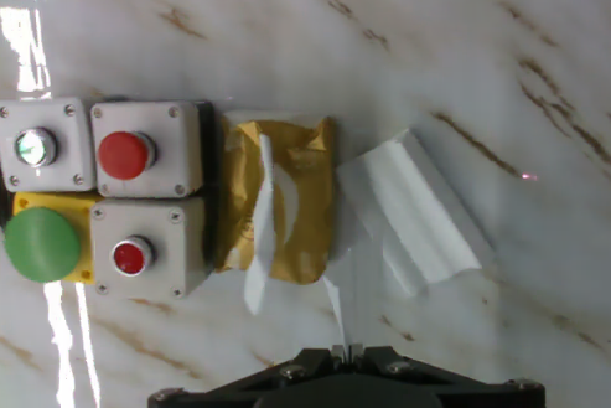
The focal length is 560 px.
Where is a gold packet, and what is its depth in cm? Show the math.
Position in the image: (299, 133)
Opposite edges: (226, 194), (333, 200)
Span in the image = √((333 - 226)² + (200 - 194)²) = 107 px
Real span ≈ 8.6 cm
Distance = focal length · real span / span in the image = 560 · 8.6 / 107 = 45.0 cm
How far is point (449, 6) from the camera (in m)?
0.440
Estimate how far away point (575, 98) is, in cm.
44.4
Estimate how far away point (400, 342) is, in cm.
50.3
